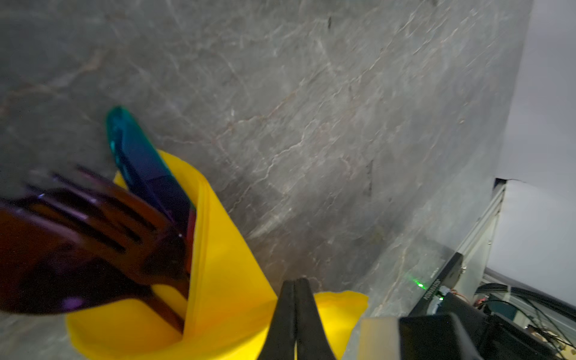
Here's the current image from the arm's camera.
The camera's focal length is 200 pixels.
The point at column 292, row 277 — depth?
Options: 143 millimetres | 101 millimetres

143 millimetres

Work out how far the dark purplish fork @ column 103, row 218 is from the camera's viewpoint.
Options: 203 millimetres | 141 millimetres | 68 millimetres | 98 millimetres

68 millimetres

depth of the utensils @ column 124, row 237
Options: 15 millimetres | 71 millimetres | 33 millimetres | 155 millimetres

71 millimetres

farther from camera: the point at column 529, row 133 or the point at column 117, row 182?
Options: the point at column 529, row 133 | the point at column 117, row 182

the point at column 529, row 133

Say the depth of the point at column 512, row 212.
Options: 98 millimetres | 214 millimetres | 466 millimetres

466 millimetres

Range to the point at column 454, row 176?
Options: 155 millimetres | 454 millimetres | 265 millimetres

265 millimetres

